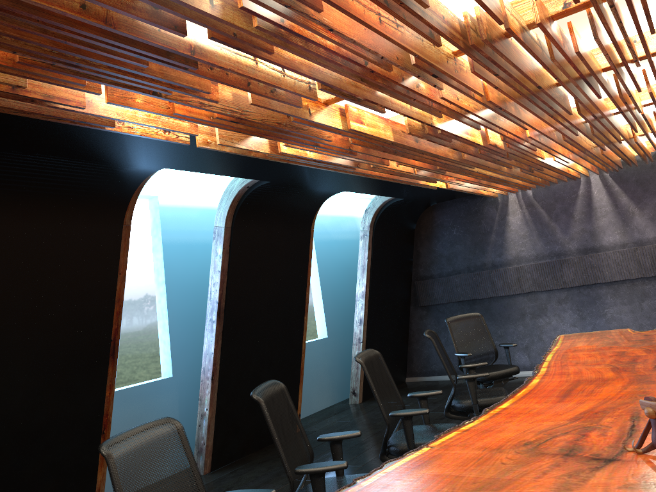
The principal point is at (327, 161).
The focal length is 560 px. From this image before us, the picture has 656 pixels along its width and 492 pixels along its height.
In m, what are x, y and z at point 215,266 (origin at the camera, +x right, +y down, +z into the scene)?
(-1.30, 1.21, 6.47)

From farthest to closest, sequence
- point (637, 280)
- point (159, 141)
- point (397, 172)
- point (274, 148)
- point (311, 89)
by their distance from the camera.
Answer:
point (637, 280)
point (397, 172)
point (274, 148)
point (159, 141)
point (311, 89)

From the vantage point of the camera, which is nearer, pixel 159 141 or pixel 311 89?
pixel 311 89

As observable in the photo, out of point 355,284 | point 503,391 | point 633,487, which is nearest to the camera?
point 633,487

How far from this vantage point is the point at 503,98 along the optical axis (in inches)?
175

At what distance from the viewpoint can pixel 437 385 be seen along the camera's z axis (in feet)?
30.9

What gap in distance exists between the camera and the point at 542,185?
9.07m

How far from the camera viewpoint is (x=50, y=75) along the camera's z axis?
2.70m

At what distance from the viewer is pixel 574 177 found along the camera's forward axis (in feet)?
29.1

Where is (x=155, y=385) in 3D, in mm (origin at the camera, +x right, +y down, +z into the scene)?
(-2007, 2609, 6556)

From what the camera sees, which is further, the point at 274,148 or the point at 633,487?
the point at 274,148

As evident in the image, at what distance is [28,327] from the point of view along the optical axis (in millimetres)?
4597

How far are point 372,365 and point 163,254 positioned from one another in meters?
3.61

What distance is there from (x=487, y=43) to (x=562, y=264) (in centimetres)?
691

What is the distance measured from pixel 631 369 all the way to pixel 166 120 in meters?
3.91

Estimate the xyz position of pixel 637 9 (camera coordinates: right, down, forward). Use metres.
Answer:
(2.50, -1.23, 4.54)

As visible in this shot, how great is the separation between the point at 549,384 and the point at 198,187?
17.2 ft

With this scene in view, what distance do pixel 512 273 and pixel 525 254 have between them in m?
0.40

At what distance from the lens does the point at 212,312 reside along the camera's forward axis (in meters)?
6.42

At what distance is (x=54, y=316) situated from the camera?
4775mm

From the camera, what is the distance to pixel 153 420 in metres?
2.84

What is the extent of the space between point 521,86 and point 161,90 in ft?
7.92
